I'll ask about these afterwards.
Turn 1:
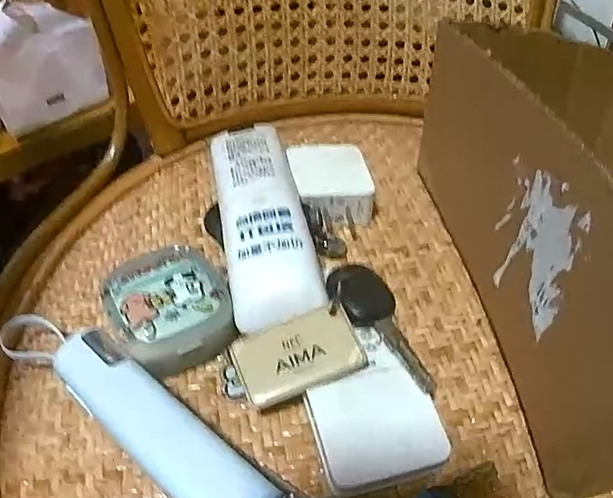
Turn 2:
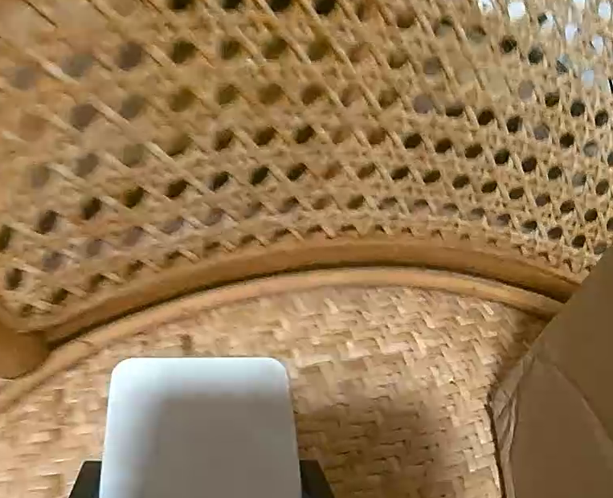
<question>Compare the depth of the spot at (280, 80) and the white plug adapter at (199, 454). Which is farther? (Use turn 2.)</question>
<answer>The spot at (280, 80) lies farther out.</answer>
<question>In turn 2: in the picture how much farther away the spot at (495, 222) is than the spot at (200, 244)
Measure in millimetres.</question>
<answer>38 mm behind.</answer>
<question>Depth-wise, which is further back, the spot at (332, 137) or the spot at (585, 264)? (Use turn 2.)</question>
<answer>Farther: the spot at (585, 264)</answer>
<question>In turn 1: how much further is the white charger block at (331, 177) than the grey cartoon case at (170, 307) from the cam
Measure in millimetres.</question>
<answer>About 79 mm further away.</answer>
